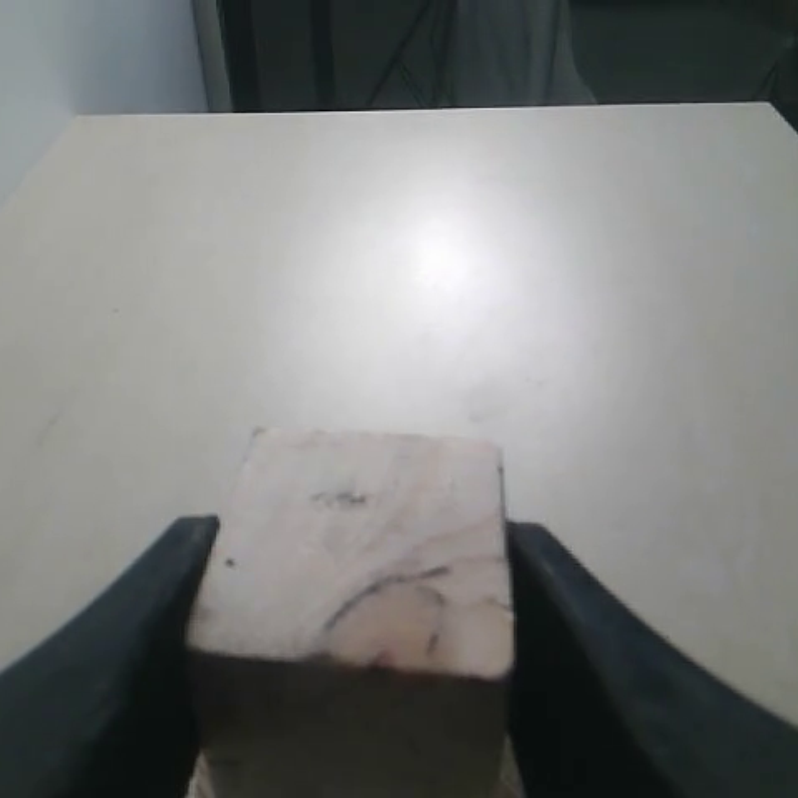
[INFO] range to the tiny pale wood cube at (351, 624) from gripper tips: 0.024 m.
